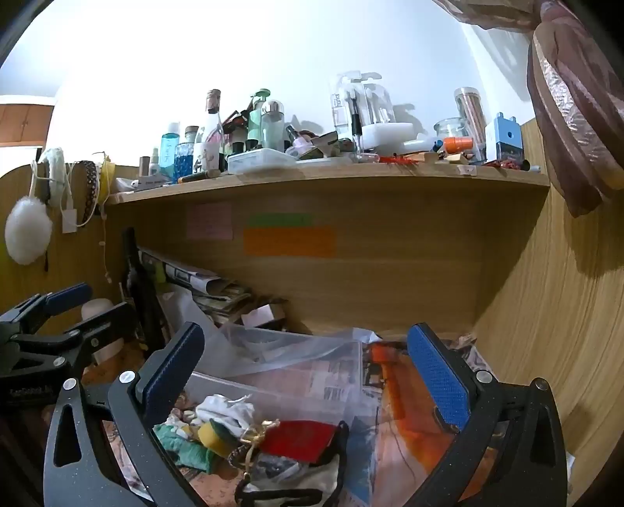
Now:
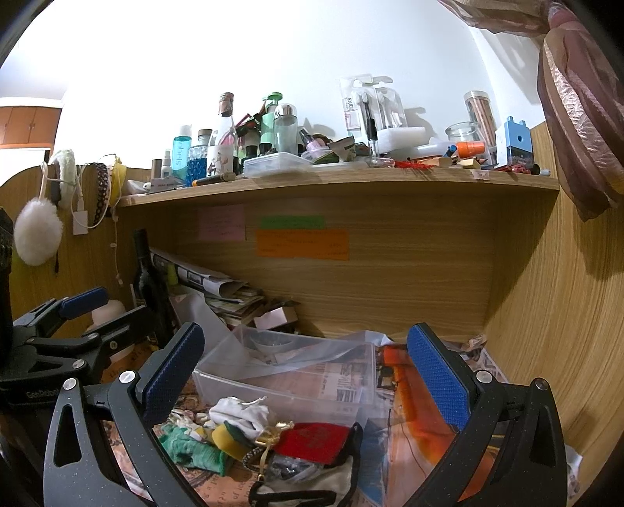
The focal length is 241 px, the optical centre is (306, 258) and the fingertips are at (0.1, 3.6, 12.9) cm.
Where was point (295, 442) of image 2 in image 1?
[281, 440]
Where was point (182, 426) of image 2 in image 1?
[169, 424]
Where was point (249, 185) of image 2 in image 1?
[233, 182]
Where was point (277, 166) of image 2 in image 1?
[261, 162]
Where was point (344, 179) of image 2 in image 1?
[329, 175]
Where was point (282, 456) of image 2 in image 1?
[268, 454]
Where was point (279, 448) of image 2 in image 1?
[264, 446]
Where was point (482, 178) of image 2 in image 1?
[469, 174]
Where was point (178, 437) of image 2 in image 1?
[165, 435]
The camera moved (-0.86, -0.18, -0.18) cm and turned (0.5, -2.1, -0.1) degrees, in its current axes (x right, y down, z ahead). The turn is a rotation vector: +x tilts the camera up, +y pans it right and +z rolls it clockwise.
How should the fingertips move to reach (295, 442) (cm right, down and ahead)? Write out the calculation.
In image 1: (281, 440)
Lens distortion: too large to triangulate
Depth ≈ 20.6 cm
Right of the camera ≈ -1.2 cm
Down from the camera ≈ 20.1 cm
From the fingertips = (right, down, depth) - fingertips = (-1.2, 20.1, 20.6) - (0.1, 3.6, 12.9) = (-1.3, 16.5, 7.7) cm
Would the fingertips close on that exact spot? no
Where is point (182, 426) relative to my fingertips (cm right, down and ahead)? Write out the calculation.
In image 1: (169, 424)
Lens distortion: too large to triangulate
Depth ≈ 22.5 cm
Right of the camera ≈ -16.2 cm
Down from the camera ≈ 22.0 cm
From the fingertips = (right, down, depth) - fingertips = (-16.2, 22.0, 22.5) - (0.1, 3.6, 12.9) = (-16.3, 18.4, 9.6) cm
Would the fingertips close on that exact spot? no
